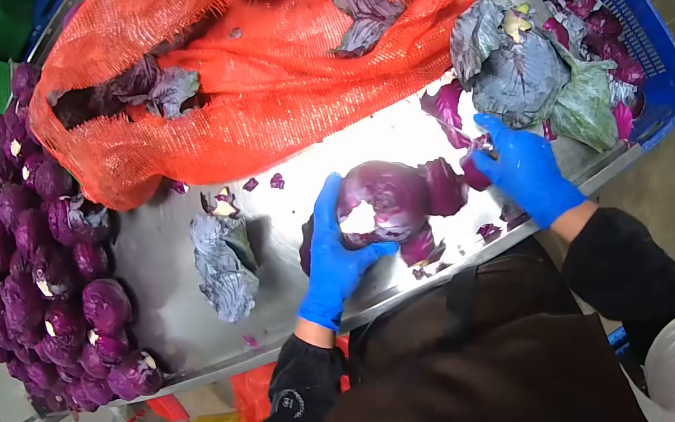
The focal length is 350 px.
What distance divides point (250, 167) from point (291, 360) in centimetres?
29.3

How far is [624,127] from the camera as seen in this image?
395mm

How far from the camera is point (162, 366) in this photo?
78.7 cm

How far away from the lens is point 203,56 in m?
0.540

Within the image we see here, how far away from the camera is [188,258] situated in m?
0.658

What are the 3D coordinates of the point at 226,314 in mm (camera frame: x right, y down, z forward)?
(-204, 186, 581)

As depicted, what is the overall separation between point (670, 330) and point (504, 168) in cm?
26.0

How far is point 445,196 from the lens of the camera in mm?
471

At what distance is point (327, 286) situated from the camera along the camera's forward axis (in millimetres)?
416

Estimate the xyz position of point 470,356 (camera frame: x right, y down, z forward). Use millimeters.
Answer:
(108, 129, 263)

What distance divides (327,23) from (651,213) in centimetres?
155.1

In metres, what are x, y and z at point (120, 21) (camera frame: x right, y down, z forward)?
(-0.394, -0.299, 0.444)

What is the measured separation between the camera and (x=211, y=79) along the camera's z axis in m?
0.541

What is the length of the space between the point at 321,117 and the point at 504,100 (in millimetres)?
266

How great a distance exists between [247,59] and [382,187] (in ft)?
1.089

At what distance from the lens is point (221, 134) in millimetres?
505

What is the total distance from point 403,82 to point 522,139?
7.52 inches

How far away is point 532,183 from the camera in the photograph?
0.339m
